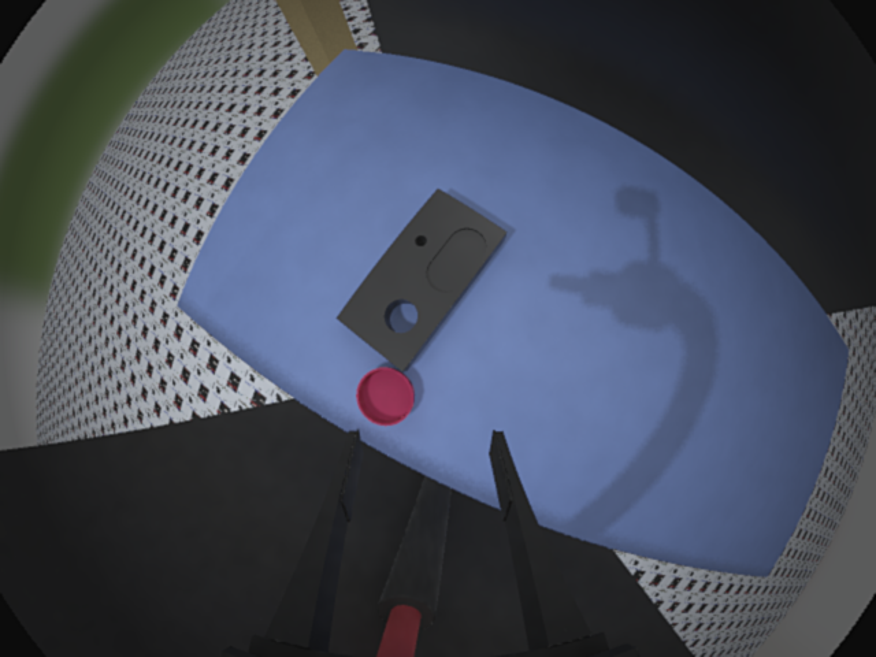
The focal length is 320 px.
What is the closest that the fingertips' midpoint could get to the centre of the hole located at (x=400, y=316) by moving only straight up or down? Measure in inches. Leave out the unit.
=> 4.0
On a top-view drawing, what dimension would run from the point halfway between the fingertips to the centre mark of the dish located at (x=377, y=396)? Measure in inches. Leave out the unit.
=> 3.2
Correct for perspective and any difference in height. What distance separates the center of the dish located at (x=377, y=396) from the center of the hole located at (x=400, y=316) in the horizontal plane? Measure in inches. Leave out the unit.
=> 3.9
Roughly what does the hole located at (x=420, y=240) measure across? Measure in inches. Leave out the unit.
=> 0.6
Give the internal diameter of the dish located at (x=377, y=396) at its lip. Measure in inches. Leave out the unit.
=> 2.6
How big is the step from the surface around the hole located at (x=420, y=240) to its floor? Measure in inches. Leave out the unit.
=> 0.7
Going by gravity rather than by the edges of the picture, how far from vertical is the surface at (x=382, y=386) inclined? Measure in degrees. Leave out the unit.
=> 90
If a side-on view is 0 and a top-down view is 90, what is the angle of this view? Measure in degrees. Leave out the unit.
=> 83
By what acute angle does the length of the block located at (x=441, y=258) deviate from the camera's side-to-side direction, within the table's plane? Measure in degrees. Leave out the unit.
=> 53
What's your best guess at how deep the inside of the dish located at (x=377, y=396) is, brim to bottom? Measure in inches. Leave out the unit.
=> 0.7
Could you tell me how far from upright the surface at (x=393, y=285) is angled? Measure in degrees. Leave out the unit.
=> 90
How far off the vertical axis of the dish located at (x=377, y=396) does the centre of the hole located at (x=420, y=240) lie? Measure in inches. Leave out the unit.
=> 7.6
